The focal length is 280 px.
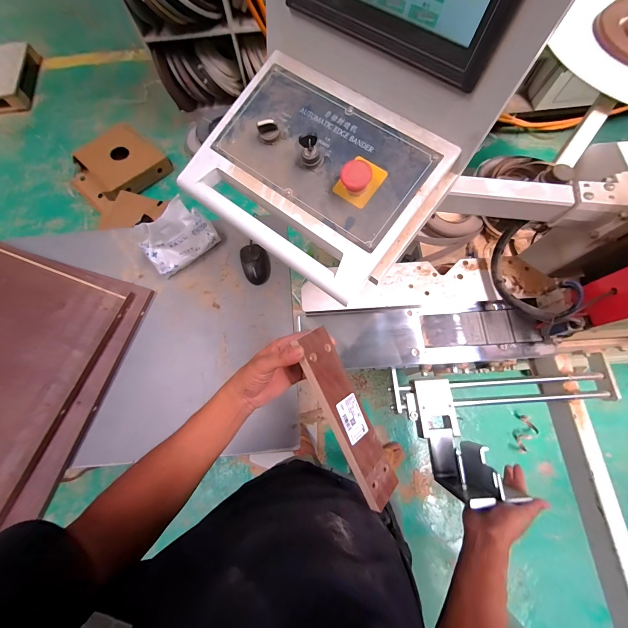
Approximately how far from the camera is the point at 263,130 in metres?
0.387

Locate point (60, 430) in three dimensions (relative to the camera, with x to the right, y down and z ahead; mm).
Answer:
(-559, 257, 619)

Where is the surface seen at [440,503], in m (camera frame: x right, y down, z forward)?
(0.594, 0.890, 1.318)

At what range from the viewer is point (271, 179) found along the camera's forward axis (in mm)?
395

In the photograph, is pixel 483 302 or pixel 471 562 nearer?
pixel 471 562

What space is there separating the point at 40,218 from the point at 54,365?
2.155 meters

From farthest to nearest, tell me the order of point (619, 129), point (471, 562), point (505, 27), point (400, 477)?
point (619, 129)
point (400, 477)
point (471, 562)
point (505, 27)

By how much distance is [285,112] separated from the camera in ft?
1.316

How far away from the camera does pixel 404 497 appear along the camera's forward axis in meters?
1.358

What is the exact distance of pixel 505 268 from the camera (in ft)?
2.185

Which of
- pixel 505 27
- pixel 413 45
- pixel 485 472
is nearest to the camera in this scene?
pixel 505 27

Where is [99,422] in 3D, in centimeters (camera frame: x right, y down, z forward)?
(-48.5, 24.5, 63.7)

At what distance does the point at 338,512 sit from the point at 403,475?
1210 millimetres

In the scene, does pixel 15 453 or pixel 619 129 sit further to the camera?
pixel 619 129

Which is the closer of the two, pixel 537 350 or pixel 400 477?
pixel 537 350

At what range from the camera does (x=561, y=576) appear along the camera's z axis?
46.22 inches

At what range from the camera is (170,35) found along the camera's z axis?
1.511 m

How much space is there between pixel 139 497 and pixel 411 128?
23.16 inches

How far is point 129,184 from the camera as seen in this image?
178.5cm

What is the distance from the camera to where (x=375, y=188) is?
1.214 ft

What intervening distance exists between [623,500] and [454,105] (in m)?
1.931

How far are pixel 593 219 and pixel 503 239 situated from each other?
0.471ft

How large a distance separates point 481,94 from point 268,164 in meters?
0.269
